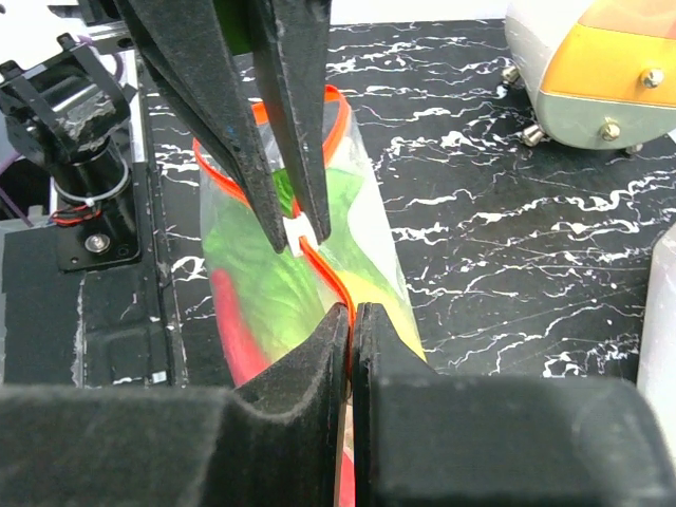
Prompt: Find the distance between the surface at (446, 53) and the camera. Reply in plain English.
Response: From where the picture was taken, the surface at (446, 53) is about 67.9 cm away.

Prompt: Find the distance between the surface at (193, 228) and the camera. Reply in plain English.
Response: From where the picture was taken, the surface at (193, 228) is about 47.0 cm away.

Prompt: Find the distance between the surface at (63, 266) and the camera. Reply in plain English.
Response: From where the picture was taken, the surface at (63, 266) is about 43.0 cm away.

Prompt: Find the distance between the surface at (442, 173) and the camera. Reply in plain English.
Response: From where the picture was taken, the surface at (442, 173) is about 54.4 cm away.

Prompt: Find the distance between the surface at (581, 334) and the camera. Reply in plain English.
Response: From where the picture was taken, the surface at (581, 334) is about 44.3 cm away.

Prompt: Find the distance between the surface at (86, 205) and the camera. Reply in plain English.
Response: From where the picture was taken, the surface at (86, 205) is about 45.9 cm away.

